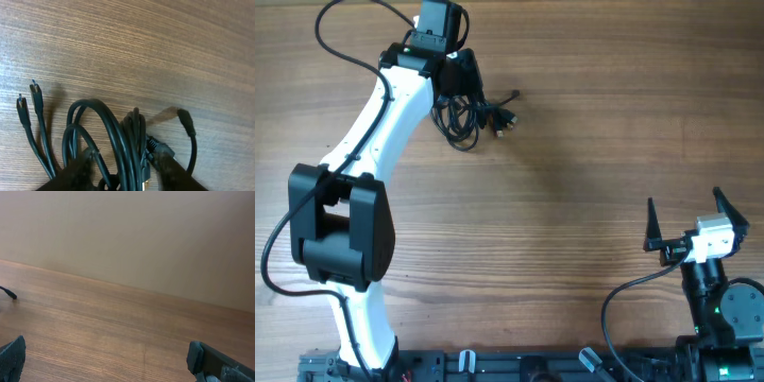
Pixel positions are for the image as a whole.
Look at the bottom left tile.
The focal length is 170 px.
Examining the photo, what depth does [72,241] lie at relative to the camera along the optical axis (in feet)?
1.895

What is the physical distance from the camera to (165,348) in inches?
15.18

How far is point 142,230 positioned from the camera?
22.04 inches

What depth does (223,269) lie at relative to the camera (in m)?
0.609

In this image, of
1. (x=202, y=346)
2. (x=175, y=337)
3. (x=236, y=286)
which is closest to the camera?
(x=202, y=346)

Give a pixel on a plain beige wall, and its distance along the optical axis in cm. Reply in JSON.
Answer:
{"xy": [126, 234], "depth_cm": 56.6}

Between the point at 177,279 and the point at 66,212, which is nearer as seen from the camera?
the point at 66,212

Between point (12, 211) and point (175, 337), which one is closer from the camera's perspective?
point (175, 337)

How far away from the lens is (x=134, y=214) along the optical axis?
1.776 feet

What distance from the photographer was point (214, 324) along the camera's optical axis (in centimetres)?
53.0

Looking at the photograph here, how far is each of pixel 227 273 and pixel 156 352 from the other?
413 millimetres

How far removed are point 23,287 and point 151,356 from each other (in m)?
0.391

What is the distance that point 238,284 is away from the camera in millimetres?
630

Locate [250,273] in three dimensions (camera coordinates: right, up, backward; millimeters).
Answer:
(403, 45, -612)

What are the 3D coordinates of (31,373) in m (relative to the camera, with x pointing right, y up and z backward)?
(-0.151, -0.137, -0.254)

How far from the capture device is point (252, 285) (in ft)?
2.072

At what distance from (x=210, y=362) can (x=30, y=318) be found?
37.8 cm

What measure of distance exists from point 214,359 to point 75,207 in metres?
0.574
